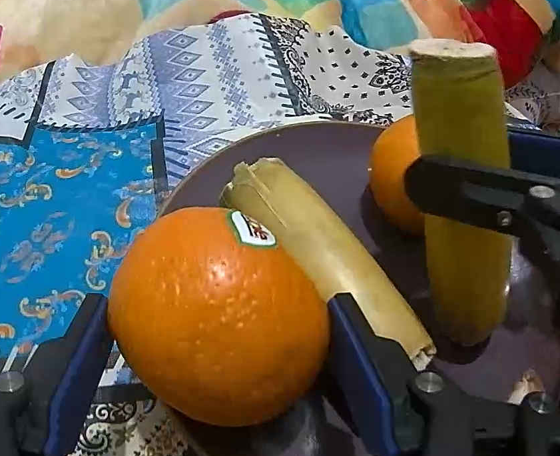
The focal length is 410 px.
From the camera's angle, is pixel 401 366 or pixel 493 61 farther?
pixel 493 61

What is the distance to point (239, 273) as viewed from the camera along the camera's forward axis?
0.307ft

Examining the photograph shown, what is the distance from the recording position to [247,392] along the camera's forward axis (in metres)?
0.091

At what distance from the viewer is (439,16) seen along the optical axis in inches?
19.32

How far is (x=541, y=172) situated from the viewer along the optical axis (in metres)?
0.131

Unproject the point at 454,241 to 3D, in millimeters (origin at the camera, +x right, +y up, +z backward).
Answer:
(60, -5, -132)

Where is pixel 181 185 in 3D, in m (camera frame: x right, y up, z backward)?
(-0.044, 0.019, -0.181)

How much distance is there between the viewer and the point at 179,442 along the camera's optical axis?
0.132 meters

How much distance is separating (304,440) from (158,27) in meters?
0.360

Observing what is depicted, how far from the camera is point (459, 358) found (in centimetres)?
15.8

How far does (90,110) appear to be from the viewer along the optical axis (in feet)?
1.094

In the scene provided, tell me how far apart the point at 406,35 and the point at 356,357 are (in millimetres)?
492

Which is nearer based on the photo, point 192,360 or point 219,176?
point 192,360

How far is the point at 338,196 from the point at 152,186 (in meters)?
0.094

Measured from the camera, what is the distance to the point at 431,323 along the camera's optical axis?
16.7 cm

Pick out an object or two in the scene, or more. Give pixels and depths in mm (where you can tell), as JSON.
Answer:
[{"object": "smaller orange", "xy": [397, 183]}, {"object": "sticker", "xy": [253, 229], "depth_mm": 106}]

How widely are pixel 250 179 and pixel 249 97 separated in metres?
0.194

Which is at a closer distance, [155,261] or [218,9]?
[155,261]
